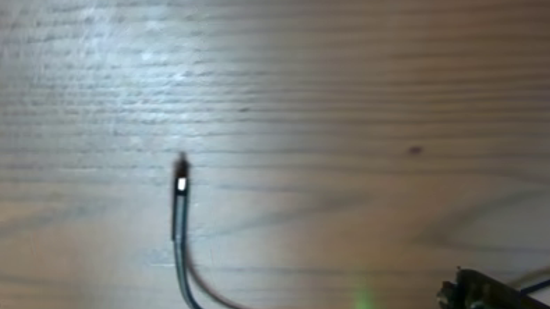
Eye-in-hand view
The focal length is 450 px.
* **point [496, 77] depth value:** 17.1 cm
* **depth to point [64, 9]:** 12.7 cm
* **measured depth of point [217, 70]:** 15.1 cm
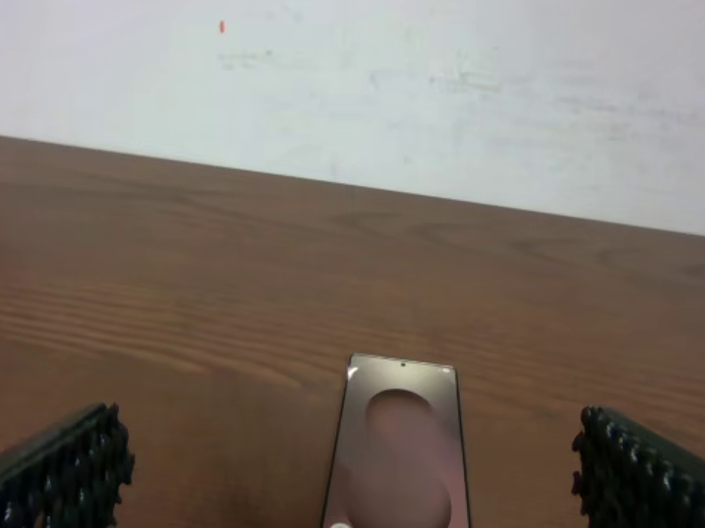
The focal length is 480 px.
* **point [15, 195] depth value:** 48.8 cm
* **depth to point [528, 273]:** 47.9 cm
* **measured depth of point [529, 341]:** 39.0 cm
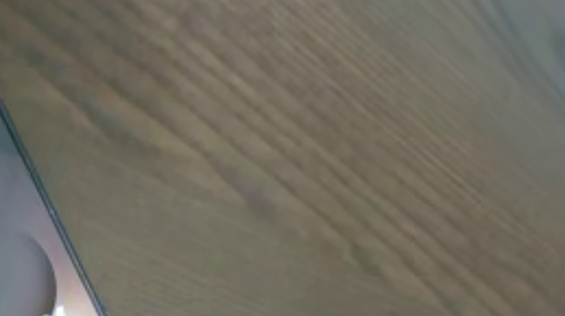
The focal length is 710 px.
* **point [352, 142] depth value:** 42.0 cm
* **depth to point [175, 20]:** 35.0 cm
* **measured depth of point [18, 138]:** 28.4 cm
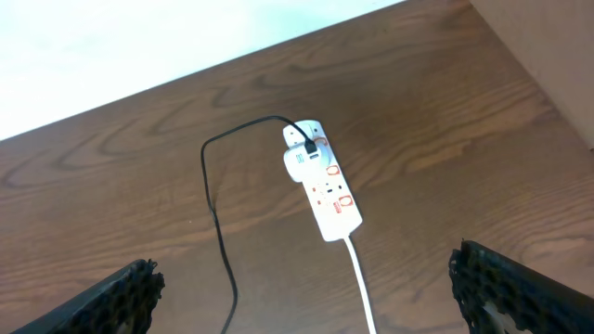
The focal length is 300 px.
* **point [500, 32] depth value:** 56.5 cm
* **depth to point [385, 276]:** 43.8 cm
* **measured depth of point [411, 207]:** 46.9 cm
